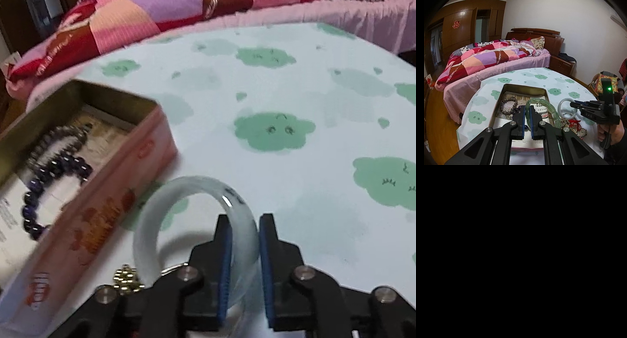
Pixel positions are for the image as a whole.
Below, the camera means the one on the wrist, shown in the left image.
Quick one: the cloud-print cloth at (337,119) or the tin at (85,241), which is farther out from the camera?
cloud-print cloth
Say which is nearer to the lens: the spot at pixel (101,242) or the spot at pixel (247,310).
spot at pixel (247,310)
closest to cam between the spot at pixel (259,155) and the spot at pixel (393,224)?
spot at pixel (393,224)
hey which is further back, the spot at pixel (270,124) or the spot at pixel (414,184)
spot at pixel (270,124)
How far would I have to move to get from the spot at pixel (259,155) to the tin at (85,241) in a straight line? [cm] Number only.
14
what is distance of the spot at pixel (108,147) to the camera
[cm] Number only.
23
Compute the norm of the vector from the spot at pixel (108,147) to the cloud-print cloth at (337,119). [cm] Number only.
20
